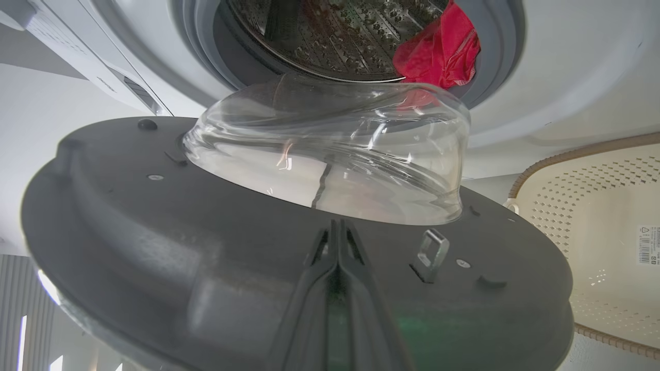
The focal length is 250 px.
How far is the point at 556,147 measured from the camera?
33.9cm

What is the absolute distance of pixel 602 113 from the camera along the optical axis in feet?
0.79

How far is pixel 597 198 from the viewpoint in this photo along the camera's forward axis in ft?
1.06
